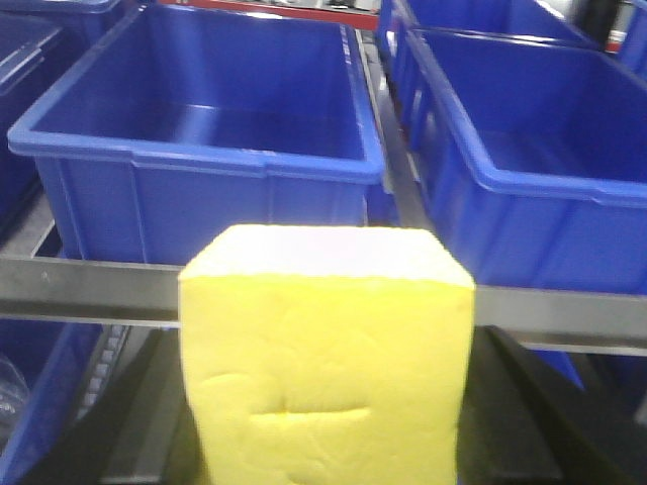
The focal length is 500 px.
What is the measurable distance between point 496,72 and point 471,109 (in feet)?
0.256

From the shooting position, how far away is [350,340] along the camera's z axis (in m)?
0.082

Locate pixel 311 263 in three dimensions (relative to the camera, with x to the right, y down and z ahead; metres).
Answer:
(-0.002, 0.006, 0.084)

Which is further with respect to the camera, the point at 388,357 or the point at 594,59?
the point at 594,59

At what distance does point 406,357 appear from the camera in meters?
0.084

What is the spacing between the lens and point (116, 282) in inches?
23.60

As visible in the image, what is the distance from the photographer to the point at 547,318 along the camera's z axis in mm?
647

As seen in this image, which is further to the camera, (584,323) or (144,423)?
(584,323)

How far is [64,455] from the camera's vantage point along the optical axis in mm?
72

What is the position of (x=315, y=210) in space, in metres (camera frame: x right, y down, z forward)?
(-0.007, -0.017, 0.524)

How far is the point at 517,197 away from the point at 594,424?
494 mm

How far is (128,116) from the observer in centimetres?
81.9

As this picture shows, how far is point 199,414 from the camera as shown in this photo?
0.085 meters

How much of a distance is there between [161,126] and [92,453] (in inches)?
34.25

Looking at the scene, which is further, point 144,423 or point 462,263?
point 462,263

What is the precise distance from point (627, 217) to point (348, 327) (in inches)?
22.03

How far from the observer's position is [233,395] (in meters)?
0.084

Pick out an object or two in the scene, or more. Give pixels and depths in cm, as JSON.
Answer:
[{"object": "yellow foam block", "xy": [326, 354], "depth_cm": 8.3}, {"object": "steel shelf rail", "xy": [81, 289], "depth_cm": 59.8}, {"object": "empty blue bin", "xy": [202, 130], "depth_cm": 81.7}]
